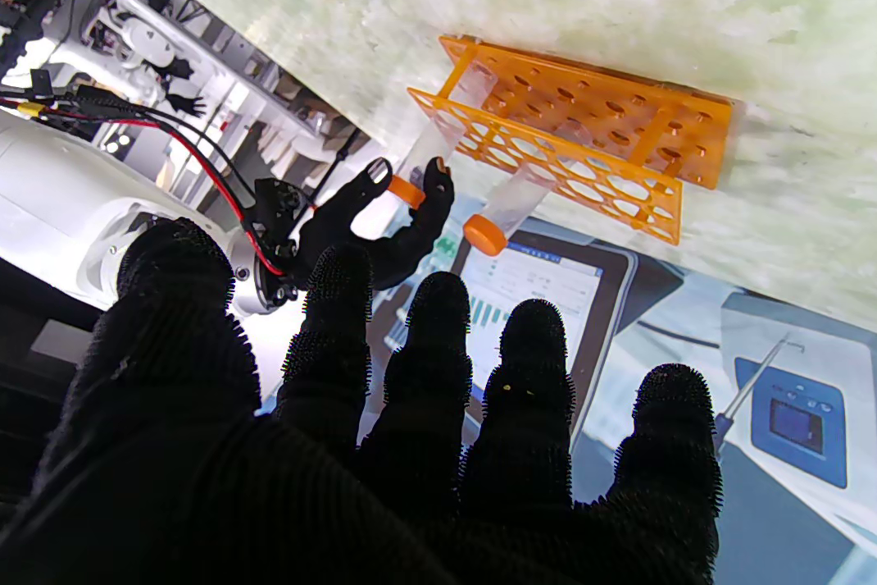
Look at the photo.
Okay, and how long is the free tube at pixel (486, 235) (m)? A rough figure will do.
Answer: 0.07 meters end to end.
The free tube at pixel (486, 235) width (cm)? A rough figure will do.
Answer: Around 3 centimeters, I'd say.
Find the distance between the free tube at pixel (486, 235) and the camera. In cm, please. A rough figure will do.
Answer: It's roughly 32 centimeters from the lens.
